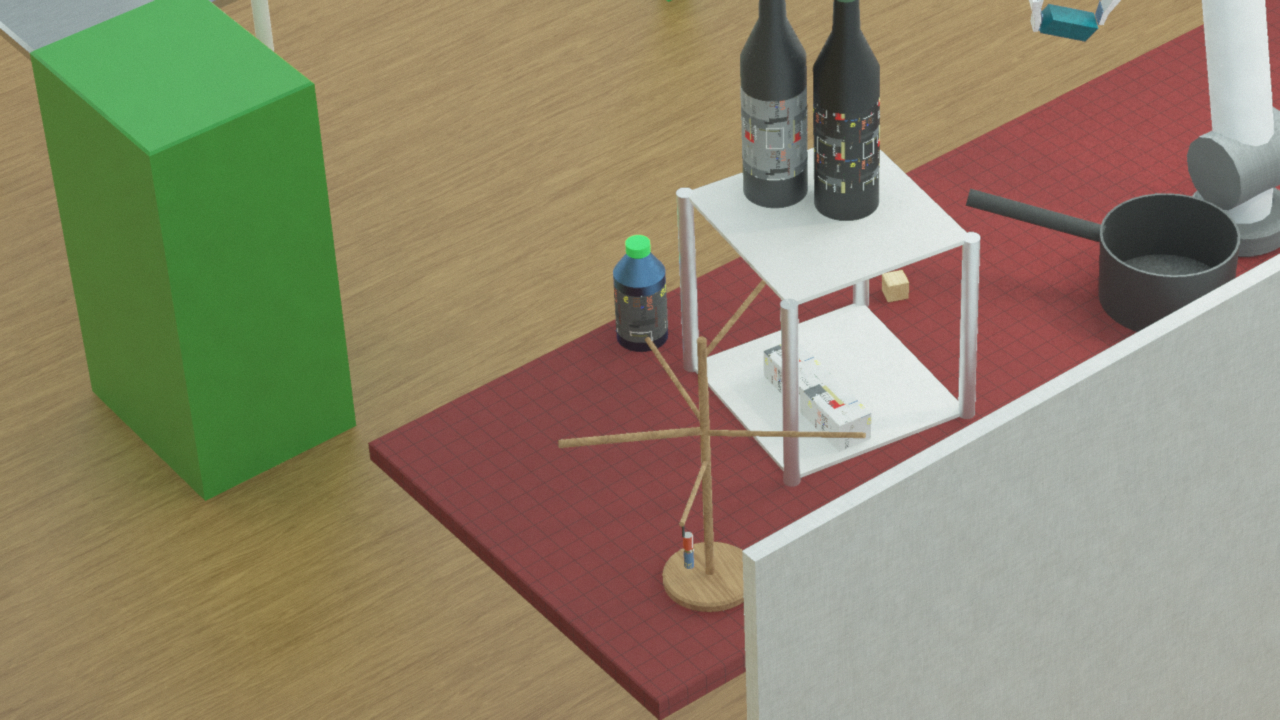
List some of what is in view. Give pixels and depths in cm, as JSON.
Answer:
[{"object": "block", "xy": [895, 286], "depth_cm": 415.2}, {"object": "pot", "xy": [1145, 250], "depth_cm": 420.8}]

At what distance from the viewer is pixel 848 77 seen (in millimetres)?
3742

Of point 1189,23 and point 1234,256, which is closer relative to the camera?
point 1234,256

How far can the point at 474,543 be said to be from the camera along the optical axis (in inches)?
152.17

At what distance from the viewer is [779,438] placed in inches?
156.06

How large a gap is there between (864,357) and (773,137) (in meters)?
0.375

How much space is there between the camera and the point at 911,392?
13.189ft

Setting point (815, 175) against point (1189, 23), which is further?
point (1189, 23)

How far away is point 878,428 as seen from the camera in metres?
3.971

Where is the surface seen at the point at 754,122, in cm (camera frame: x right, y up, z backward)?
(13.0, 27.1, -382.0)

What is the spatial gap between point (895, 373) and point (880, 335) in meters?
0.076

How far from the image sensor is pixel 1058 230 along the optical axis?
13.524 feet

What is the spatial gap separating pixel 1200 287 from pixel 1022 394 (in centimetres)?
25.5

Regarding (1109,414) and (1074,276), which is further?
(1074,276)

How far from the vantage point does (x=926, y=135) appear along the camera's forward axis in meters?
6.001

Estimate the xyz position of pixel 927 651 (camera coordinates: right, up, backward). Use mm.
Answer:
(306, -310, -3563)

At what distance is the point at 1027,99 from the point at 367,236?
122.8cm

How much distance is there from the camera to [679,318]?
4158 millimetres
